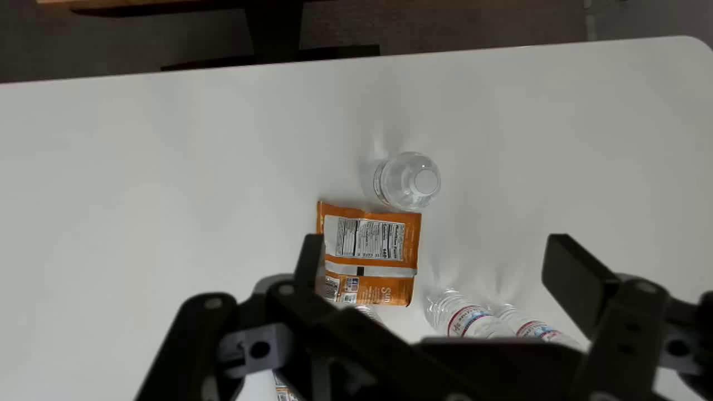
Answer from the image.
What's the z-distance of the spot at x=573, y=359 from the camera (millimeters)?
About 90 millimeters.

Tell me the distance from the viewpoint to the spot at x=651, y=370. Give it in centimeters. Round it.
About 8 centimeters.

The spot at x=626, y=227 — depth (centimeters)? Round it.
About 65 centimeters.

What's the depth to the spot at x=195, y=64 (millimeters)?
About 1281 millimeters.

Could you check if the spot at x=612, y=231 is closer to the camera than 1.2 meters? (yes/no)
Yes.

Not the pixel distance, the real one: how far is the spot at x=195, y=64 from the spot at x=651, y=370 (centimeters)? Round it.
About 141 centimeters.

